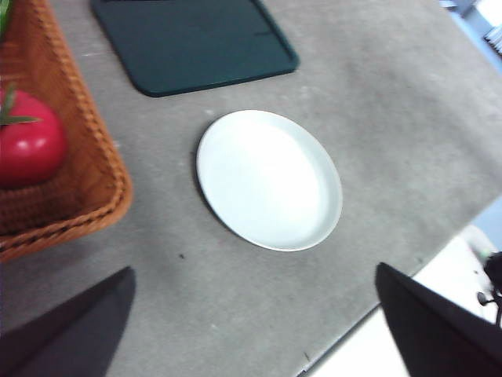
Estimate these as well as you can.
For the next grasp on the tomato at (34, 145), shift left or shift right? left
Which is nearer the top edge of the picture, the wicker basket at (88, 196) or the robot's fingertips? The wicker basket at (88, 196)
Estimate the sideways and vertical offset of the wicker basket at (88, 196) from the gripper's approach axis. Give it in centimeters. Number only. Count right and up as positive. (-15.2, -4.8)
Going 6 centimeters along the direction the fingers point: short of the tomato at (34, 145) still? Yes
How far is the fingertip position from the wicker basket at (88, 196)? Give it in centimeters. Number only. 25.0
